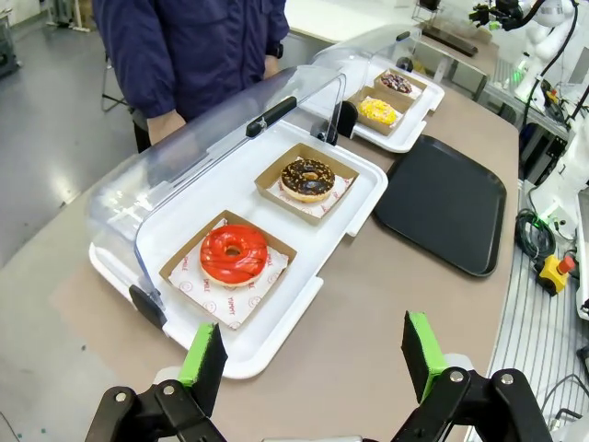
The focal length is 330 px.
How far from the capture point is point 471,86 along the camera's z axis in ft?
5.739

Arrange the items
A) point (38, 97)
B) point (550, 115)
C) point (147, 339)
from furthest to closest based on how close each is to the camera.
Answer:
point (38, 97)
point (550, 115)
point (147, 339)

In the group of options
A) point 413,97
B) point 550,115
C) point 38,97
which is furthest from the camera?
point 38,97

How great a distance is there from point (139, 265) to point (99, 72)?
284.3 centimetres

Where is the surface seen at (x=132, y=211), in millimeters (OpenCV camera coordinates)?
(-173, -28, 311)

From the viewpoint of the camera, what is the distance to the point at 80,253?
129.5 cm

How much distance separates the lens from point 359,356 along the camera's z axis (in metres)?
0.422

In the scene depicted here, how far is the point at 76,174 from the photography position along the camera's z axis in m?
1.570

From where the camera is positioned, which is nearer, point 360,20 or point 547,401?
point 547,401

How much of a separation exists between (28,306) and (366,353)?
145.7cm

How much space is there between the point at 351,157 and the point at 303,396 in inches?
17.28

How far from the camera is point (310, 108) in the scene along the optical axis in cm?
60.4

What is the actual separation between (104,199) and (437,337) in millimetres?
478

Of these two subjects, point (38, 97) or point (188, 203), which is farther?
point (38, 97)

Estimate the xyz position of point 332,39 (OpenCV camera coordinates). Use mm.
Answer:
(109, -687, 1004)

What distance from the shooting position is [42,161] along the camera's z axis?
5.182 feet

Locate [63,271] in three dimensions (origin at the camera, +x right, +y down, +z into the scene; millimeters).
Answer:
(-1065, 147, 1224)

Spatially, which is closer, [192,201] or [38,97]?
[192,201]

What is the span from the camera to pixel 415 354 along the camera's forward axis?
4.69 inches

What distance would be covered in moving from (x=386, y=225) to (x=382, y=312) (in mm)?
167

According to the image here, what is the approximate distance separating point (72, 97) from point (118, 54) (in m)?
2.258

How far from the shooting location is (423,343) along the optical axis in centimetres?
11.2

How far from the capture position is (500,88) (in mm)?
1196
